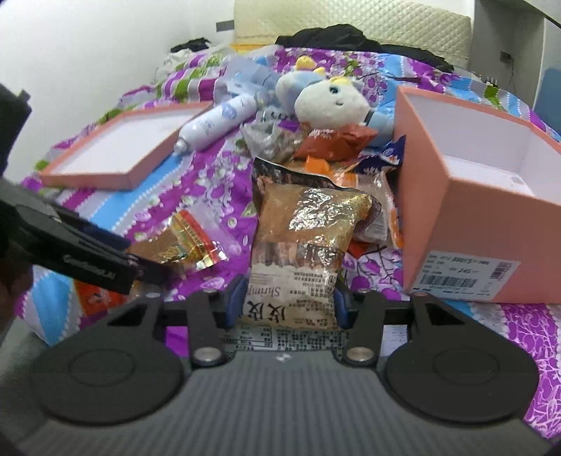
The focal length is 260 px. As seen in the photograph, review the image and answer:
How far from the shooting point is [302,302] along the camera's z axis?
115 millimetres

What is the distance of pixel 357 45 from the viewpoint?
78.5 centimetres

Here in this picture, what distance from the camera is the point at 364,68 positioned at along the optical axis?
0.594 metres

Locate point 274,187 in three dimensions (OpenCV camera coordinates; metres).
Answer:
(-0.007, -0.018, 0.159)

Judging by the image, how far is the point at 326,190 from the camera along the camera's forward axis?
15.3 cm

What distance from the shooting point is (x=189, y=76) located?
0.770 meters

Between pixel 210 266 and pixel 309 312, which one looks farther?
pixel 210 266

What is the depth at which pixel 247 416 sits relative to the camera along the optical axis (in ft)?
0.122

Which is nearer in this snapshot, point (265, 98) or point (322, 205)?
point (322, 205)

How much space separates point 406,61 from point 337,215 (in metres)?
0.717

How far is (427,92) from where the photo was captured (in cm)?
36.7

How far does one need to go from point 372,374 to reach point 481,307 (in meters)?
0.216

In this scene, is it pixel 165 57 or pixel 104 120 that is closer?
pixel 104 120

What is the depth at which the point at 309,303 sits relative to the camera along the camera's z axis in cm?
11.5

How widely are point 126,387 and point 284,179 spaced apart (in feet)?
0.480

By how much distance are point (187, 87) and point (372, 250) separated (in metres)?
0.767

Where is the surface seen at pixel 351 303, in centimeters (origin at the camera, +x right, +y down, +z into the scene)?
(2.5, 3.3, 9.3)
